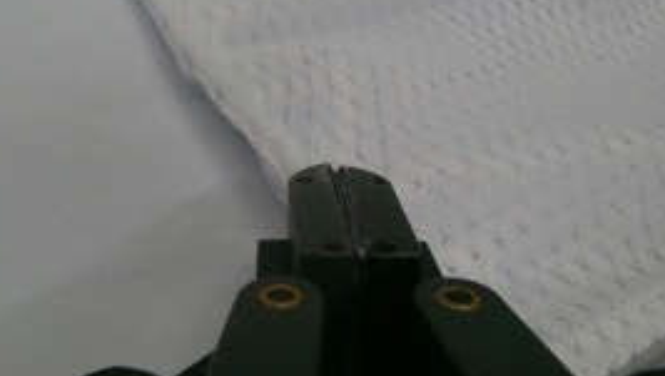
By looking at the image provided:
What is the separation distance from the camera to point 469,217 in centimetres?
17.4

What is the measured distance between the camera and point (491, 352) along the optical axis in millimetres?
66

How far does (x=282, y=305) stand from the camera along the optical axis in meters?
0.074

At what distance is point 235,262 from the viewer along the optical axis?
0.468 feet

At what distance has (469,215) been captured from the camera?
0.174m

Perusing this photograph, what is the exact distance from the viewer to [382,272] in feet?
0.279
